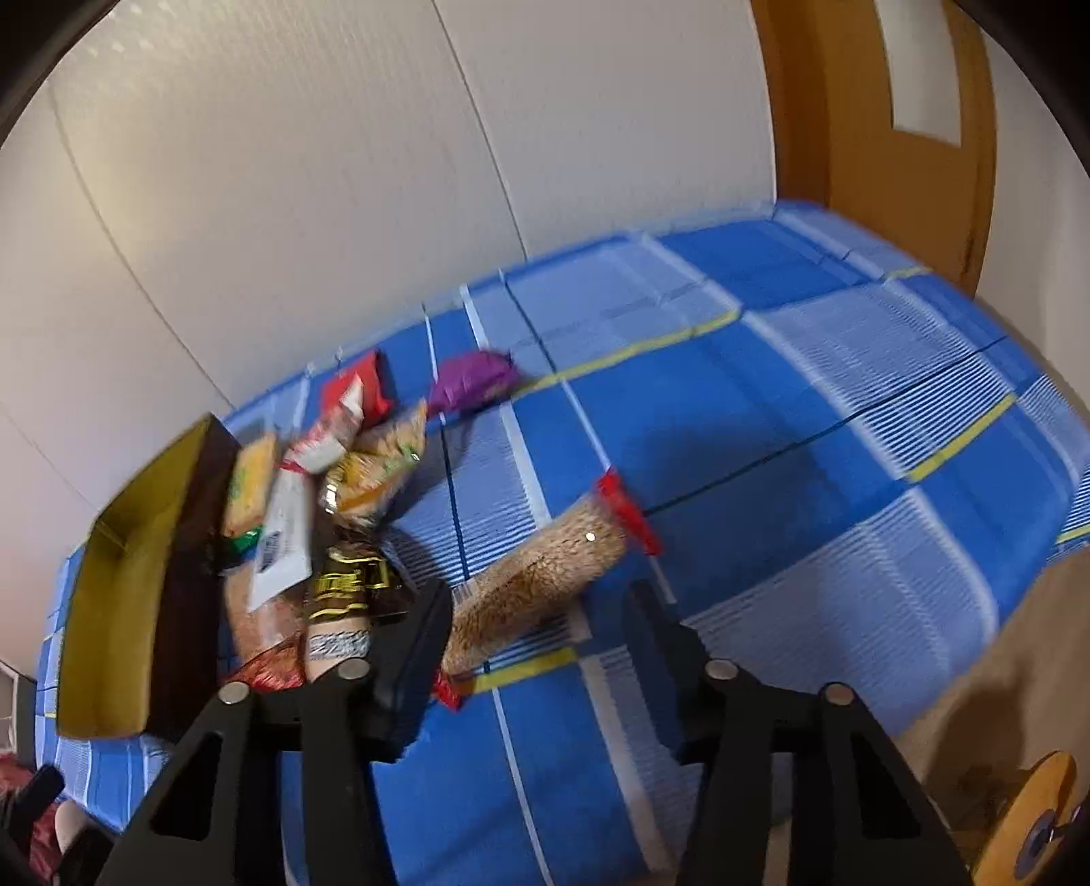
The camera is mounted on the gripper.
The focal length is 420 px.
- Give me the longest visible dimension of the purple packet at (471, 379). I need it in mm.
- That's around 50 mm.
